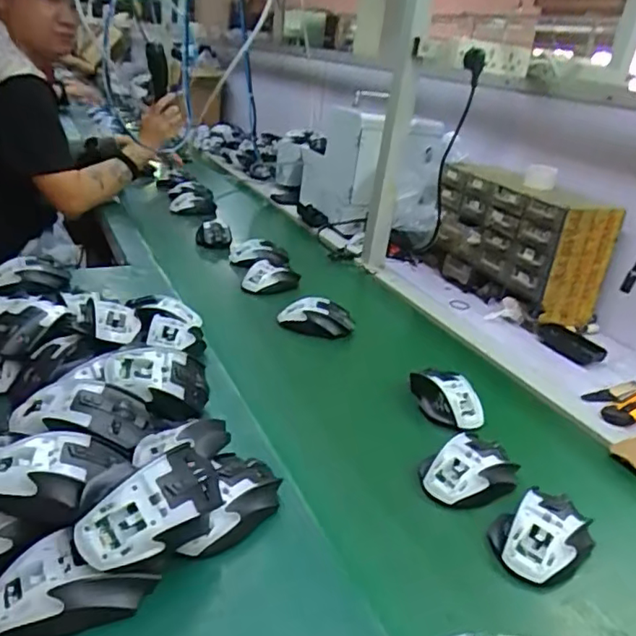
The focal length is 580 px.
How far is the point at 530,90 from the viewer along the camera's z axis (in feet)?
3.715

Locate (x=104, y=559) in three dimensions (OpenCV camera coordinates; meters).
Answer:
(-0.151, 0.170, 0.411)

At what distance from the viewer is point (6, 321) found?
0.684 meters

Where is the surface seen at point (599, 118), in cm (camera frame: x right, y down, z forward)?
(58.2, -41.3, 120.2)

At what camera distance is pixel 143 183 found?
5.347 feet

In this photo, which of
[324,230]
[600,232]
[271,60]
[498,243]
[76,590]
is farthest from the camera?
[271,60]

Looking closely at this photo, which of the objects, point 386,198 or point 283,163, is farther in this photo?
point 283,163

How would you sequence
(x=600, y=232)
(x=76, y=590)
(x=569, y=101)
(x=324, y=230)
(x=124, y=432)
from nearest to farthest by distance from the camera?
(x=76, y=590)
(x=124, y=432)
(x=600, y=232)
(x=569, y=101)
(x=324, y=230)

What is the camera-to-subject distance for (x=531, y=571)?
19.83 inches

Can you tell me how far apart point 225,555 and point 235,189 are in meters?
1.316

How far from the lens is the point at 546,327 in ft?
3.214

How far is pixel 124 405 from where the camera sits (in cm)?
54.8

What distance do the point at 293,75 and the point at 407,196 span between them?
1.065 meters

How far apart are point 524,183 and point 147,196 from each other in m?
1.070

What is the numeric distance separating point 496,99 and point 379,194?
291mm

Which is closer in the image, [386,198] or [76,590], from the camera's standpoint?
[76,590]

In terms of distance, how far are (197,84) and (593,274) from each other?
1.383 m

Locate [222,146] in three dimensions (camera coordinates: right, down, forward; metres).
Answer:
(-0.373, -0.669, 2.267)

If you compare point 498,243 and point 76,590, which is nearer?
point 76,590

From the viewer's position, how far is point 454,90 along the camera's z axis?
113.5 cm

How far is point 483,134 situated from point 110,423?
3.251ft

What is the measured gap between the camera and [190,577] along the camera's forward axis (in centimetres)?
46.0

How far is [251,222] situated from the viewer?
164.7 centimetres
